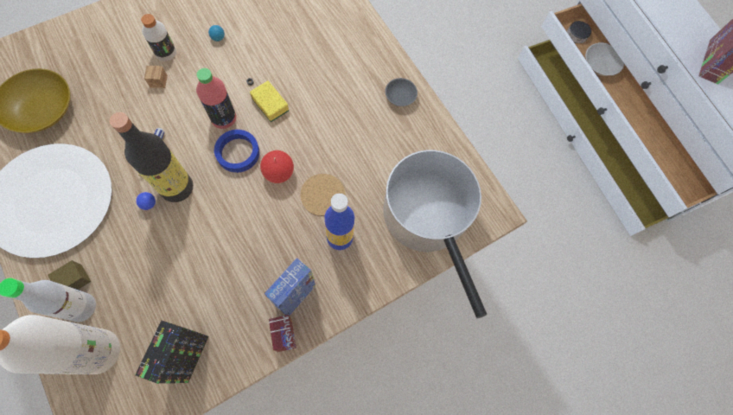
Prompt: Give me the direct distance from the bottle at 157,38 to the spot at 462,169. Measure in meters.
Response: 0.780 metres.

Prompt: The spot at 404,248 is how far from the camera, in meters?
Response: 1.068 metres.

Prompt: whats closer to the camera the spot at 40,85 or the spot at 121,360
Response: The spot at 121,360.

Prompt: Which is closer to where the photo was taken from, the spot at 488,142 or the coaster at 320,193?
Response: The coaster at 320,193.

Prompt: What's the distance to the bottle at 157,38 from the camera position, in meters?
Response: 1.129 metres.

Prompt: What's the camera's distance to the spot at 447,281, in meters?
Response: 1.699 metres.

Prompt: Estimate depth: the spot at 132,326. Measure in meters.
Response: 0.984 metres.

